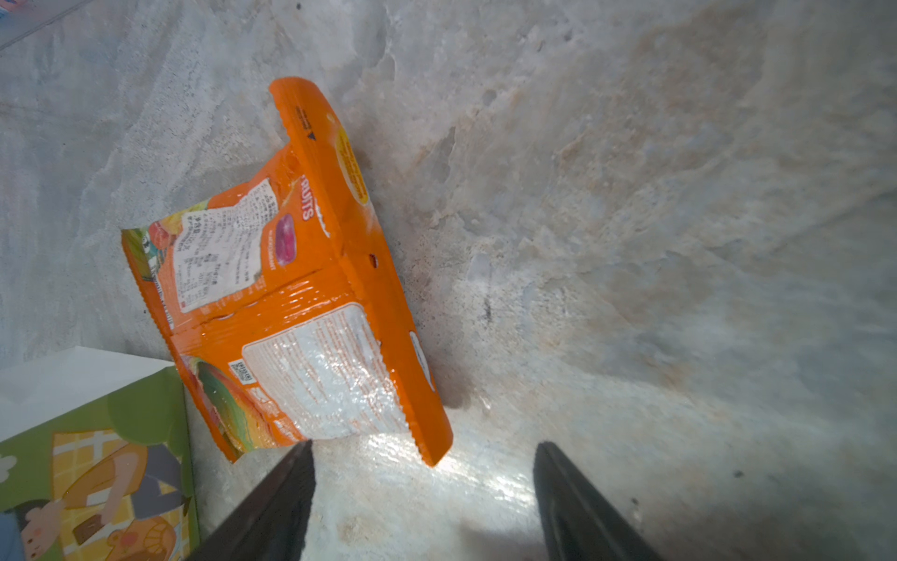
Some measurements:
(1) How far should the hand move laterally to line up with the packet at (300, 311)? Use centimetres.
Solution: Probably 4.7 centimetres to the left.
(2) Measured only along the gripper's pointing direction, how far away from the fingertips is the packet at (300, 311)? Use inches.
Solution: That'd be 1.7 inches.
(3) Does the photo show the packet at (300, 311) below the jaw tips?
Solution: No.
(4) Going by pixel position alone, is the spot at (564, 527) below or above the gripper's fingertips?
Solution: The spot at (564, 527) appears below the gripper's fingertips in the image.
